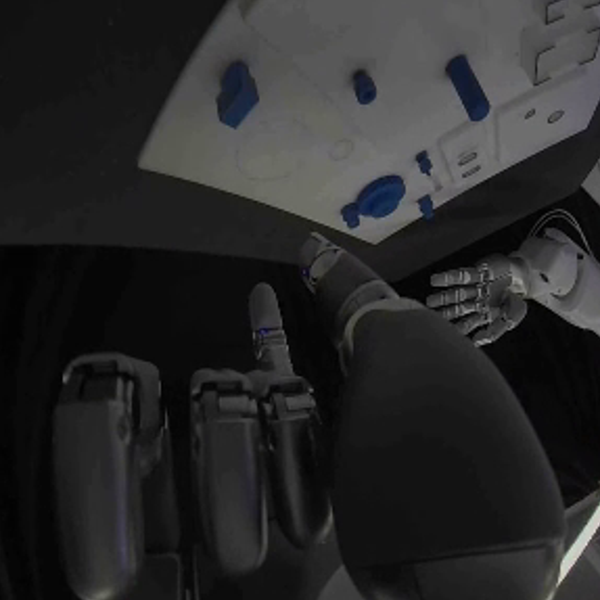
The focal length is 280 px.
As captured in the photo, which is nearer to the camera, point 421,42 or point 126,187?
point 421,42

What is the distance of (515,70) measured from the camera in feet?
0.55

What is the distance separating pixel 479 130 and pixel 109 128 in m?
0.31

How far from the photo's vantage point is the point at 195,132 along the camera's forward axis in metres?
0.17

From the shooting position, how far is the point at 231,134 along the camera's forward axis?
183mm

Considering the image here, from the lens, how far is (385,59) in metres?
0.14

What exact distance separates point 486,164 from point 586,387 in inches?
44.54

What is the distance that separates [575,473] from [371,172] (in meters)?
1.39

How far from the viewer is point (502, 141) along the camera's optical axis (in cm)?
25.5

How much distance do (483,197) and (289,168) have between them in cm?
37.0

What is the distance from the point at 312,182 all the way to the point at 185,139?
132 mm

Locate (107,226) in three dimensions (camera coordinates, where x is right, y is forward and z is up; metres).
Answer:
(-0.164, 0.212, 0.053)

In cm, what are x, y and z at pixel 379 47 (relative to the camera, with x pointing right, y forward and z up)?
(4.1, 13.5, 11.6)

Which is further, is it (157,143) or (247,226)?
(247,226)

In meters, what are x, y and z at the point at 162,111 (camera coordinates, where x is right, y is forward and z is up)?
(-0.083, 0.149, 0.091)

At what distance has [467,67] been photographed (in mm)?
143

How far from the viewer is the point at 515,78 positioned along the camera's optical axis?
177mm

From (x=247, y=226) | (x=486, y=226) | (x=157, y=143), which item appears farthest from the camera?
(x=486, y=226)

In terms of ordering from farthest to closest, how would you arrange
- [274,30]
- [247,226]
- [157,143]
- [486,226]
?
[486,226] > [247,226] > [157,143] > [274,30]

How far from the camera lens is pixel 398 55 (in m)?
0.14

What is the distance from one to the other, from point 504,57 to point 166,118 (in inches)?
9.64

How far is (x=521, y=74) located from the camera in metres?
0.17

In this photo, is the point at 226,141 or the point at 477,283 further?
the point at 477,283
